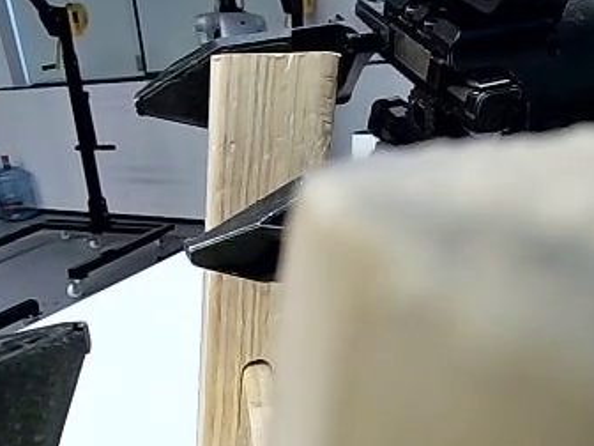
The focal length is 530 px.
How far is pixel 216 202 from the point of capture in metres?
0.160

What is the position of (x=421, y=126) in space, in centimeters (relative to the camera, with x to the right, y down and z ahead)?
(4.4, -3.4, 19.8)

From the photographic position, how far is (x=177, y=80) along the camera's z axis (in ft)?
0.690

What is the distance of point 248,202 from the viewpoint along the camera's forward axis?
0.158 m

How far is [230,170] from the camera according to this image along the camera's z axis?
0.520 ft

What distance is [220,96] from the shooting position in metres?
0.157

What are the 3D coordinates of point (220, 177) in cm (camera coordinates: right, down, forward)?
(-2.3, -1.3, 15.9)

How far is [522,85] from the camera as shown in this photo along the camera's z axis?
0.186 meters

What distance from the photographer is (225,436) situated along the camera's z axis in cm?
16.8

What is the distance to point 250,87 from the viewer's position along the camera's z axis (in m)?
0.157

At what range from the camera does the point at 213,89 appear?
0.158 m

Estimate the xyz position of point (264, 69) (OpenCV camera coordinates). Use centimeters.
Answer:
(-0.9, -4.2, 15.6)
